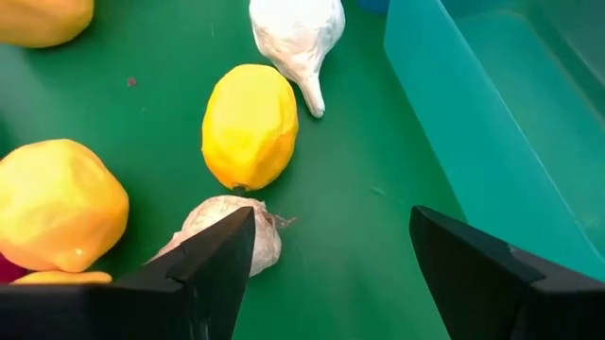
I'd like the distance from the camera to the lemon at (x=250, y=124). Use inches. 5.9 in
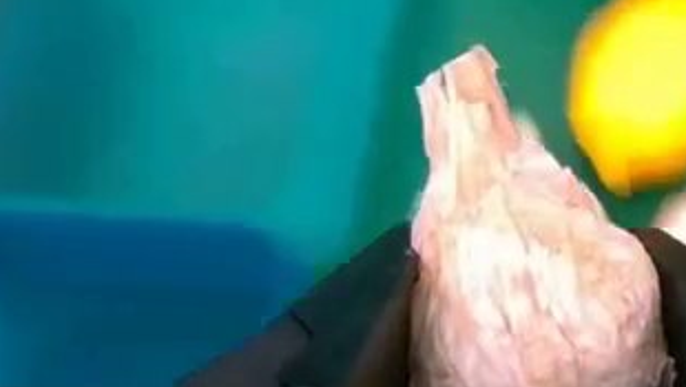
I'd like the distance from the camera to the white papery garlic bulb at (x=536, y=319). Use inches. 3.2 in
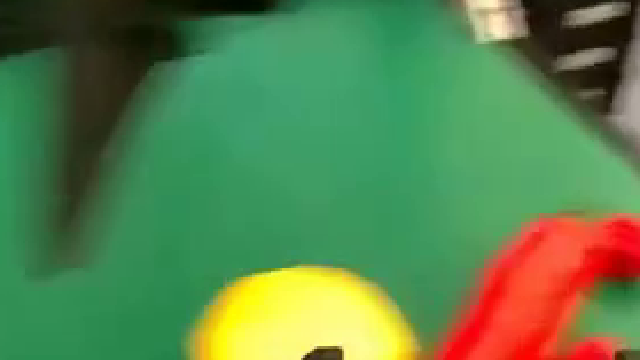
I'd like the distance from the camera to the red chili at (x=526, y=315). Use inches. 9.5 in
